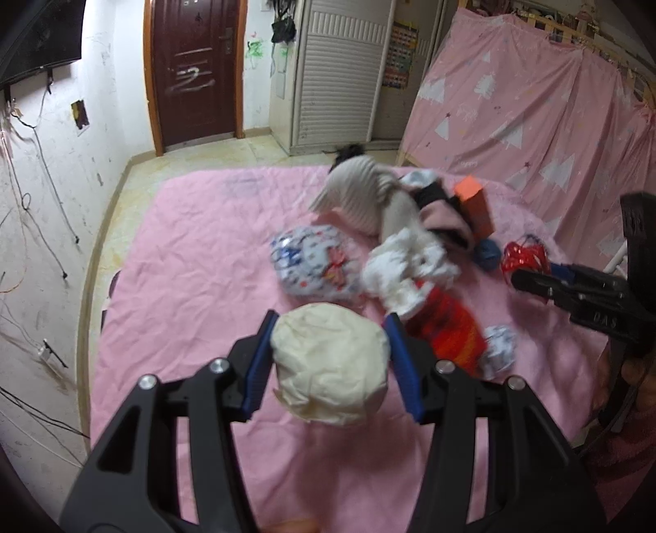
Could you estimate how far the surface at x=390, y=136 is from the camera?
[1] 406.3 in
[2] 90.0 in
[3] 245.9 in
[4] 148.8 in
2
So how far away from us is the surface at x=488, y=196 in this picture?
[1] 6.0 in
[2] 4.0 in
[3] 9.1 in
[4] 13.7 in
4
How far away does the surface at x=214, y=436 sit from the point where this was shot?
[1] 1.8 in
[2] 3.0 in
1
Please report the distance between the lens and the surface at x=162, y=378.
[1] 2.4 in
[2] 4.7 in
2
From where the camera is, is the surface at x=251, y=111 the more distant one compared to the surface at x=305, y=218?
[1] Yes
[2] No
1
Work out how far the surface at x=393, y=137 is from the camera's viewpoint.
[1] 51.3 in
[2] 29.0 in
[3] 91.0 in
3
